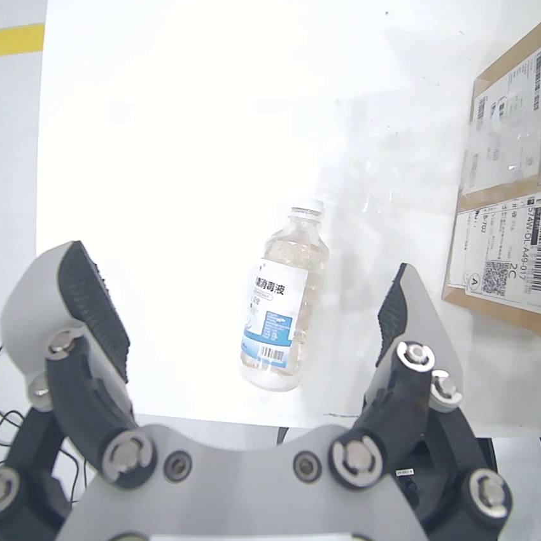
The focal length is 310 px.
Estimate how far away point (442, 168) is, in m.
0.316
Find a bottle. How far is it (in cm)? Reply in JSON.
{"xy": [286, 294], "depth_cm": 26.6}
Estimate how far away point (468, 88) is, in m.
0.307
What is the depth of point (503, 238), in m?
0.233
